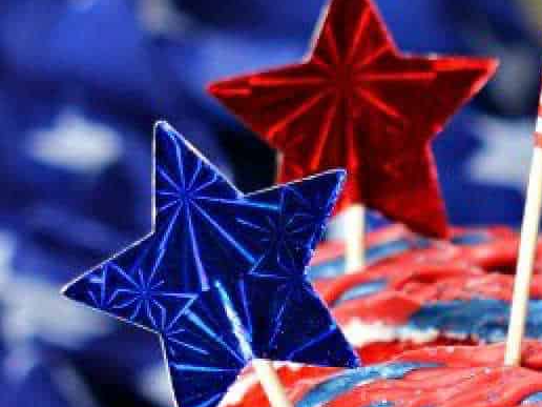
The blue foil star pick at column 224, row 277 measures 1.4 in across.
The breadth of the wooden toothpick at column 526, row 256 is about 0.1 in.
